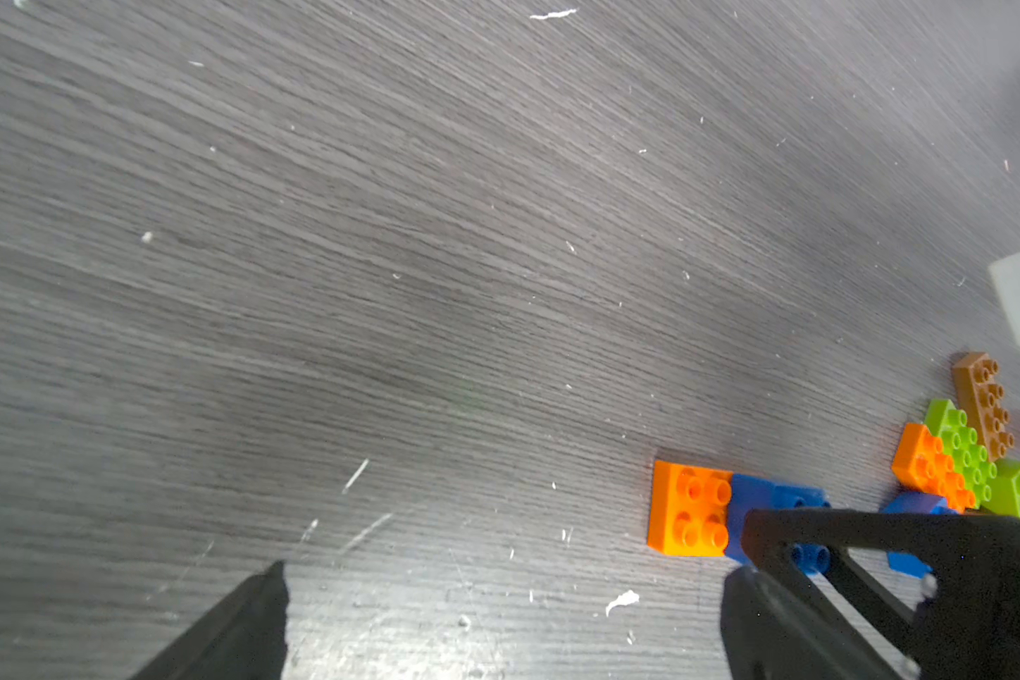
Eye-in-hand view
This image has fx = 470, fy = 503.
breadth of the orange brick located at x=689, y=511:
1.2 inches.
the small green brick located at x=947, y=419 camera range:
11.5 inches.
